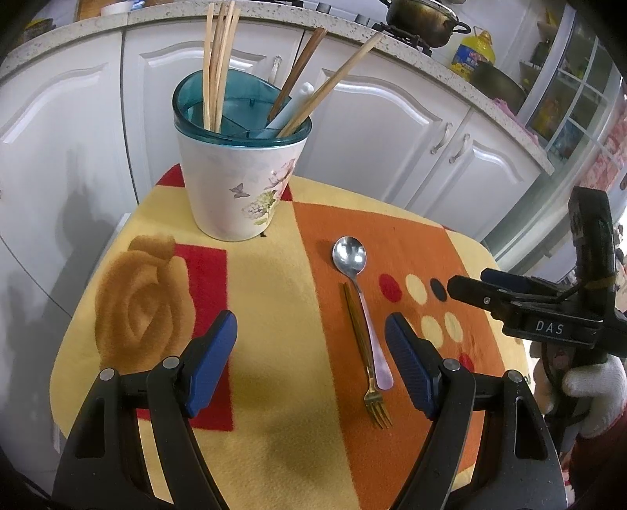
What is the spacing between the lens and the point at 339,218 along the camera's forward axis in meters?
0.301

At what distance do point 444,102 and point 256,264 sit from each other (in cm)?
57.7

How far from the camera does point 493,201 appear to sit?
66.7 centimetres

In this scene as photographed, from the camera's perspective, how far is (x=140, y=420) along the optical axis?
11.2 cm

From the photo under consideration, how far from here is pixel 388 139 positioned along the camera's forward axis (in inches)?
21.15

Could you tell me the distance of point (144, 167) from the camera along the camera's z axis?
0.580 meters

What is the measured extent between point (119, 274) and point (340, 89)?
1.746 ft

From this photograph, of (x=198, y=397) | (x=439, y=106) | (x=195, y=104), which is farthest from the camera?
(x=439, y=106)

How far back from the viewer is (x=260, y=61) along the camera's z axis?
0.382m

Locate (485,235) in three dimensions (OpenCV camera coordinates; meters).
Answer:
(0.730, -0.090, 0.811)

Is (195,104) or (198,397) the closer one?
(198,397)

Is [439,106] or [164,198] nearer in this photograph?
[164,198]

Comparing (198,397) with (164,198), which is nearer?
(198,397)

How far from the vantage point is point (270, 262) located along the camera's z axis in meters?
0.232

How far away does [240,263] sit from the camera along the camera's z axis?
22.2cm

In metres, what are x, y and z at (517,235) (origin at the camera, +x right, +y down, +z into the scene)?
(0.825, -0.084, 0.697)

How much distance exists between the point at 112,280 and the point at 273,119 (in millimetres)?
218

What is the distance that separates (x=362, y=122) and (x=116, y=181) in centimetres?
70.1

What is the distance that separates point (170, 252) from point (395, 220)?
295 millimetres

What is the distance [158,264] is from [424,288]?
0.293 metres

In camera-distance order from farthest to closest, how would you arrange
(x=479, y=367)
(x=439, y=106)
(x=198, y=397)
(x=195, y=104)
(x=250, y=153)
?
(x=439, y=106), (x=479, y=367), (x=195, y=104), (x=250, y=153), (x=198, y=397)

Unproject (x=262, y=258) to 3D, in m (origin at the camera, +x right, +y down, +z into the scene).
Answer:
(-0.046, 0.002, 0.233)

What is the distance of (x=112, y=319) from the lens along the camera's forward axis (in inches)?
5.80
